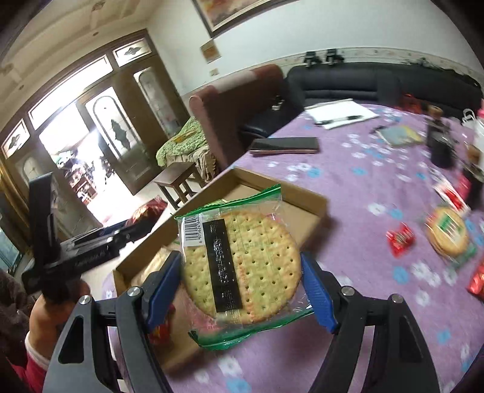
Prompt: Does the small red snack packet seen at (395, 240) lie within pixel columns width / 2 to width?
Response: Yes.

Prompt: If this photo were rotated 180 degrees, would the small red snack packet seen at (395, 240) end up right of centre?
Response: No.

